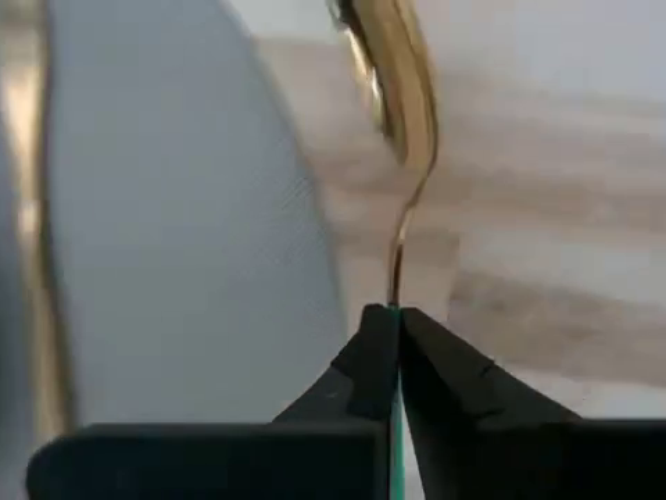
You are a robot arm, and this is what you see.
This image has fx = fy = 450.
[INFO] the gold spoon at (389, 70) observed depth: 12.2 centimeters
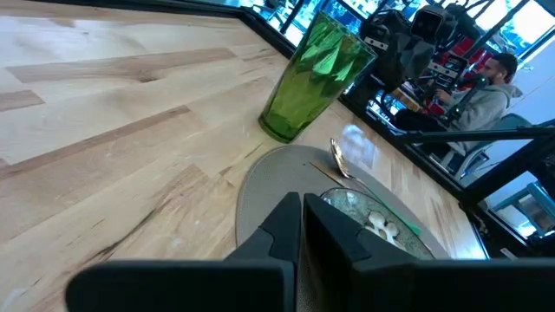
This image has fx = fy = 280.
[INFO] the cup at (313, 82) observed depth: 33.1 centimeters
